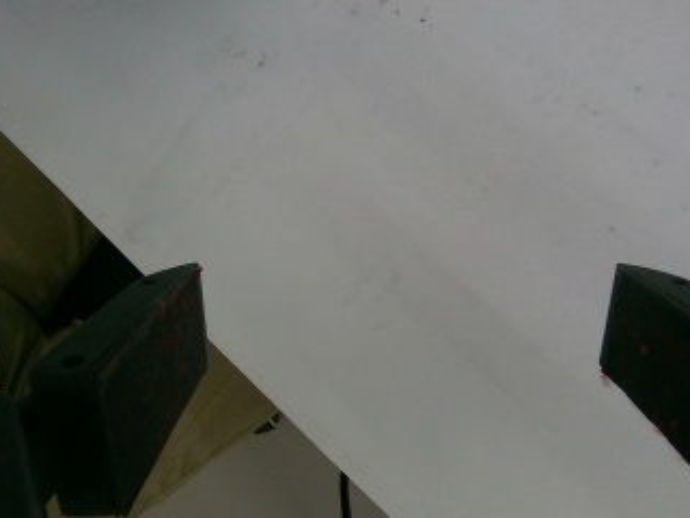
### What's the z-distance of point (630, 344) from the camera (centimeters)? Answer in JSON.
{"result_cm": 8.8}

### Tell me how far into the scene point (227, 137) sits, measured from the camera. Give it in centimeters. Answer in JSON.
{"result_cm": 29.5}

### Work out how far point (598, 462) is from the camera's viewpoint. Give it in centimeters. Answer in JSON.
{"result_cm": 24.7}

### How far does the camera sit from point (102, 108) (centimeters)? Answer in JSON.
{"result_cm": 31.3}

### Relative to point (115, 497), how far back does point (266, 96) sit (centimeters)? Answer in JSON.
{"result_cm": 22.8}

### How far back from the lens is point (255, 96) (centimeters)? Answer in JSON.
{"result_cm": 29.4}

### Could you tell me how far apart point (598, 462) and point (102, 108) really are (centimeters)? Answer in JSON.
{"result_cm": 36.9}

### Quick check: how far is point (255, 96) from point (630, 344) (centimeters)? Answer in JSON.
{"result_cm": 26.2}

